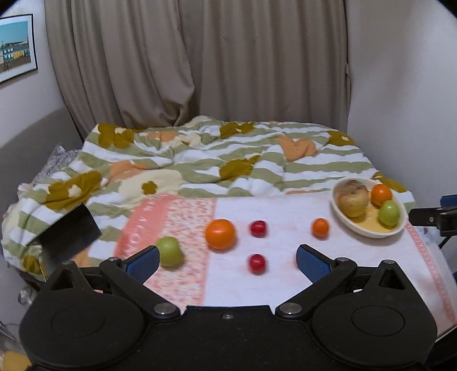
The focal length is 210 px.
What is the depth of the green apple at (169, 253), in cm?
35.4
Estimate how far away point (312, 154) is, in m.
0.992
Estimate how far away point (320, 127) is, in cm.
125.0
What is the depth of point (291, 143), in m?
1.014
